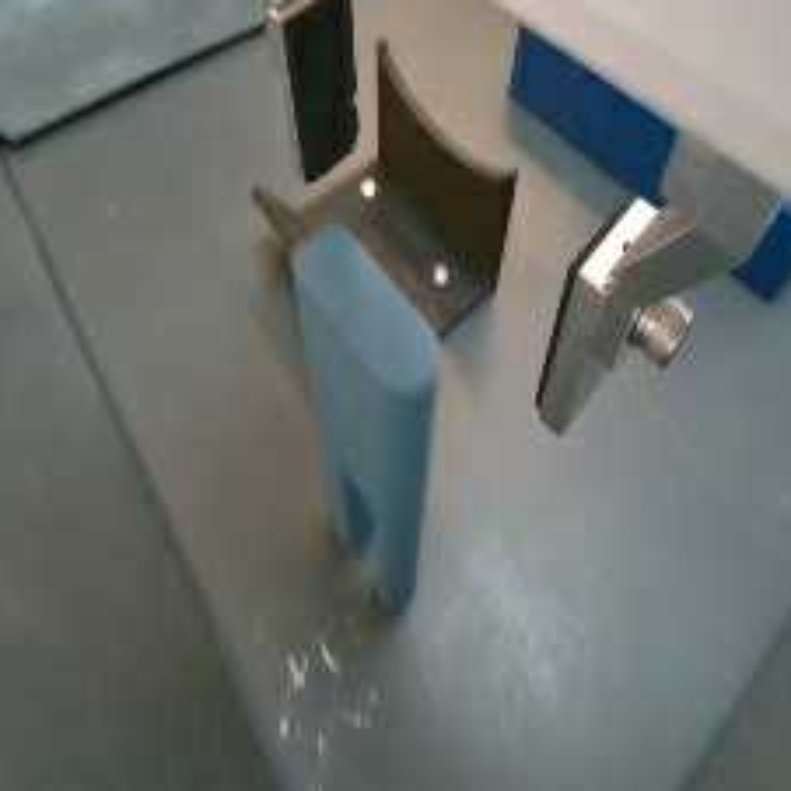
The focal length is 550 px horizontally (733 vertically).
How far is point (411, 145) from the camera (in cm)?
35.9
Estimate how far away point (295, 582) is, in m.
0.272
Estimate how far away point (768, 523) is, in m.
0.293
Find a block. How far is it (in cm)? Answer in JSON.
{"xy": [372, 355], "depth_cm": 14.9}
